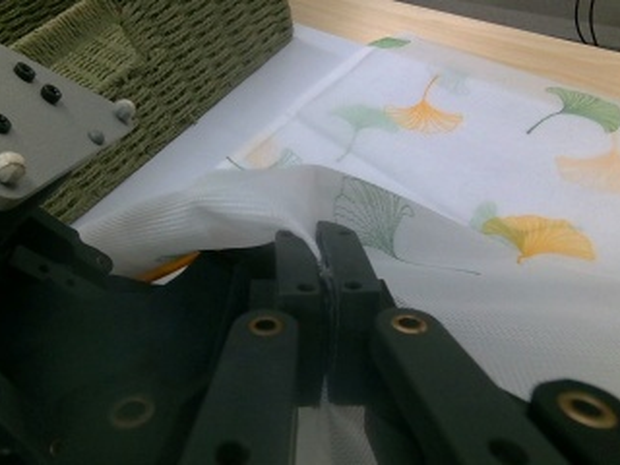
The 3D distance between the spot at pixel (417, 369) and the spot at pixel (516, 119) comes to 287 mm.
The spot at pixel (328, 55) is at a depth of 376 mm.
In this image, the depth of the spot at pixel (92, 80) is roughly 282 mm.
